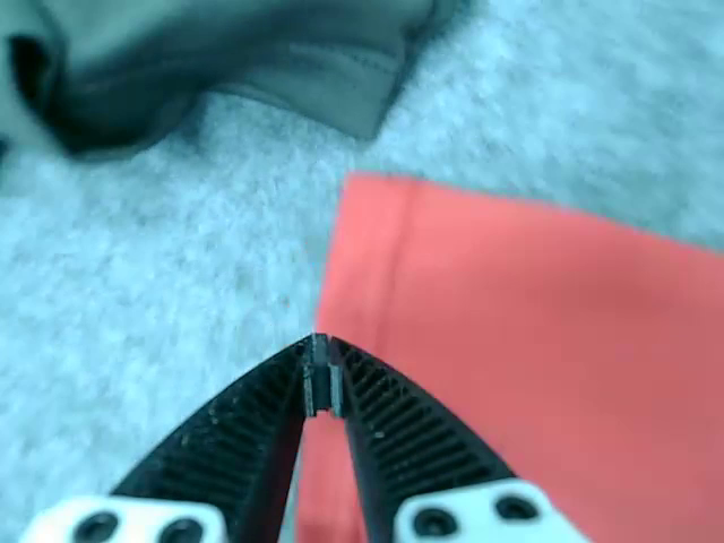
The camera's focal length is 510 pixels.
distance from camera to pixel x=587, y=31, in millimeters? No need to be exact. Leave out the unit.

126

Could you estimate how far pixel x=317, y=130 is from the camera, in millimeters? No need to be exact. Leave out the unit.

128

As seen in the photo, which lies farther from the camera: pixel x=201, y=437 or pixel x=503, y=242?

pixel x=503, y=242

